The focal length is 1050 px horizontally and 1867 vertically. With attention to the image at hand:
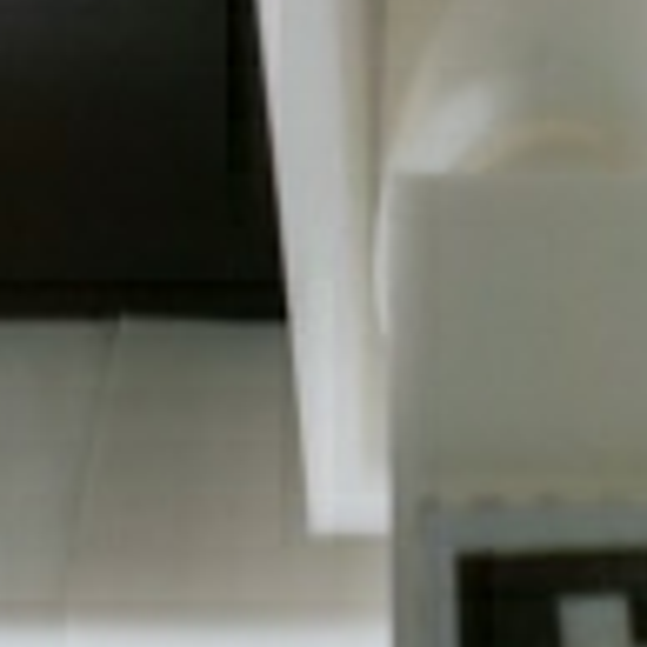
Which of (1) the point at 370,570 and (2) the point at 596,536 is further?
(1) the point at 370,570

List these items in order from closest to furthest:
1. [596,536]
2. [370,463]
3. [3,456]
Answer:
[596,536]
[370,463]
[3,456]

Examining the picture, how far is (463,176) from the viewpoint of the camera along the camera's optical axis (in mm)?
97

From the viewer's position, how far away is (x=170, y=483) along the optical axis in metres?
0.14

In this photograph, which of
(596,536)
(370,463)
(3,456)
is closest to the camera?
(596,536)

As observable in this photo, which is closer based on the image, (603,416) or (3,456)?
(603,416)

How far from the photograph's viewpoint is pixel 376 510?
130mm

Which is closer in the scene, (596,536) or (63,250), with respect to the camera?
(596,536)

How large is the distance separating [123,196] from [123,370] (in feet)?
0.04

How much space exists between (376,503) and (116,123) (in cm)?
4.3

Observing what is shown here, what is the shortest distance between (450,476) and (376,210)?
0.111 ft

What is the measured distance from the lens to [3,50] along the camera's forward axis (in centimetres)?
13.8

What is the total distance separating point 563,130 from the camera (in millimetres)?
101

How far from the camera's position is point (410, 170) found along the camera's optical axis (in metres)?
0.11

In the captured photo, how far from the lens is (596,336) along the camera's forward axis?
8.7 cm

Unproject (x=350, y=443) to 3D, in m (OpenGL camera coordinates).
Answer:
(0.003, -0.008, -0.124)

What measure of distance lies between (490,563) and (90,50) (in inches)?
2.96

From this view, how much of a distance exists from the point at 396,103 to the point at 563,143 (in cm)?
1.9

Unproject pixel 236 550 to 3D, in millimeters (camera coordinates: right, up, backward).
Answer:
(-11, -16, -136)

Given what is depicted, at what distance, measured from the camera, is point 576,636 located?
0.08 m

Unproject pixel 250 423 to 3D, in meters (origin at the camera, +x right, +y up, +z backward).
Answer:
(-0.010, -0.008, -0.143)

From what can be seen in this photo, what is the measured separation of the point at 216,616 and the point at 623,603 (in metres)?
0.07

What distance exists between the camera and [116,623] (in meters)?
0.14
